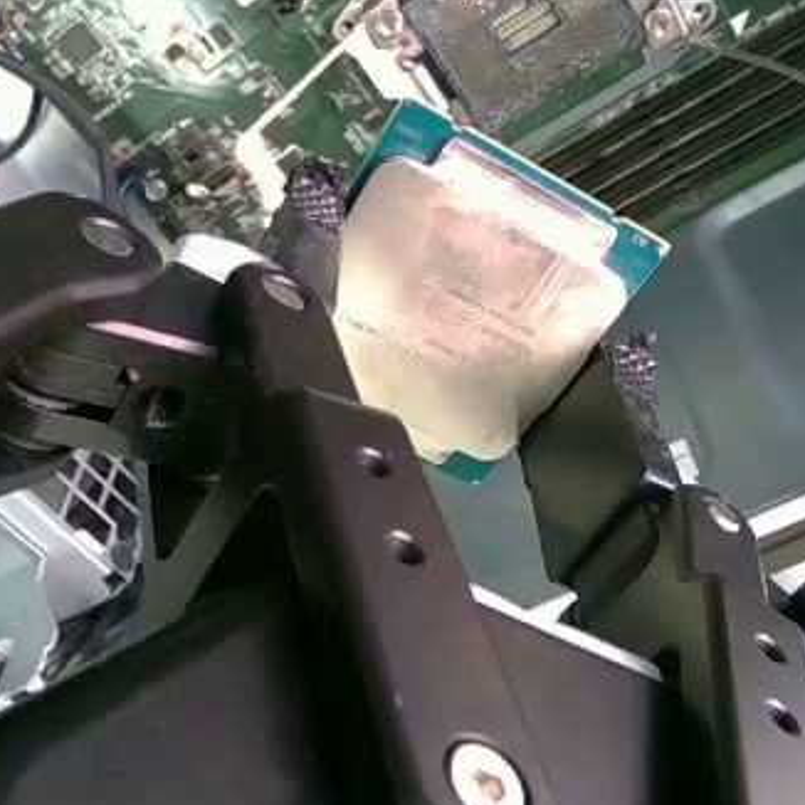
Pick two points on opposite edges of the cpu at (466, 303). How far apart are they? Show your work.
Actual size ≈ 4.3 cm
Edges: (338, 227), (579, 370)
Size in the image = √((579 − 338)² + (370 − 227)²) = 280 px
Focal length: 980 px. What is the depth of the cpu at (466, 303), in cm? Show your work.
Depth = focal length × actual size ÷ size in the image = 980 × 4.3 ÷ 280 = 15.1 cm
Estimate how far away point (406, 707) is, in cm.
6.3
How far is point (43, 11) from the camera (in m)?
0.307
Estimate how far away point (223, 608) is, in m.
0.074
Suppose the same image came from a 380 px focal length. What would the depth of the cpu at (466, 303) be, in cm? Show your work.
Depth = focal length × actual size ÷ size in the image = 380 × 4.3 ÷ 280 = 5.8 cm
